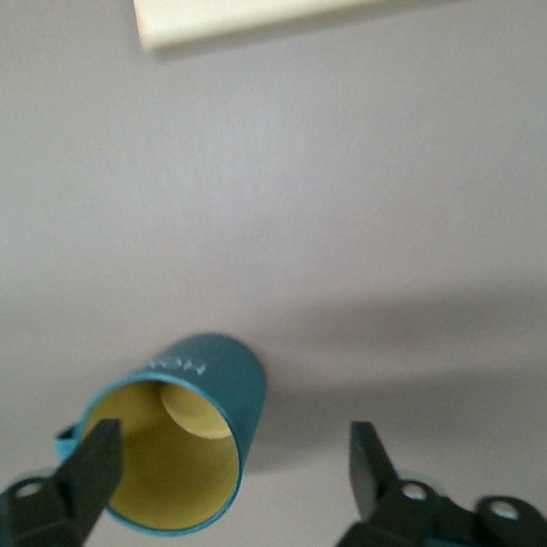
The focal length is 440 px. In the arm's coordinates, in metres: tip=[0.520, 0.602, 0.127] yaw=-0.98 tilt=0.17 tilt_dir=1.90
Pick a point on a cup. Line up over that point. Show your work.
Cup: pixel (187, 409)
Going straight down, the gripper lands at: (282, 352)
Error right in the image: about -0.063 m
Error up in the image: about -0.036 m
Image right, in the arm's axes = (cos(yaw), sin(yaw)) = (cos(-0.98), sin(-0.98)) = (0.557, -0.830)
Image up, in the arm's axes = (-sin(yaw), cos(yaw)) = (0.830, 0.557)
Move = error right * image right + error up * image up = -0.063 * (0.557, -0.830) + (-0.036) * (0.830, 0.557) = (-0.065, 0.032) m
Target = tip + move = (0.520, 0.602) + (-0.065, 0.032) = (0.455, 0.634) m
Length of the move = sqrt((-0.065)^2 + 0.032^2) = 0.072 m
Already lined up (within 0.02 m)? 0.072 >= 0.02, so no
